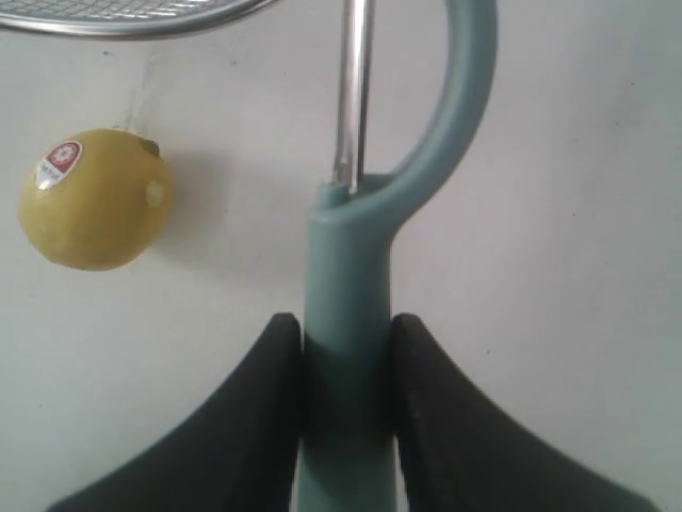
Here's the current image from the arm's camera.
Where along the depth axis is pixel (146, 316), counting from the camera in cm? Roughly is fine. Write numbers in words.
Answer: Twenty-eight centimetres.
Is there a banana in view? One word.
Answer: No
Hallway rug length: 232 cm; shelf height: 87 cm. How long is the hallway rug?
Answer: 232 cm
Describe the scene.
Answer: Two dark gripper fingers are closed around a grey-green handle with a curved part and a metal rod. A round yellow item with a red and white sticker rests on a pale surface to the left. Part of a metal mesh with a rim shows at the top left.
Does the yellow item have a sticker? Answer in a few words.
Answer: Yes, it has one.
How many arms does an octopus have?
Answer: An octopus has eight arms.
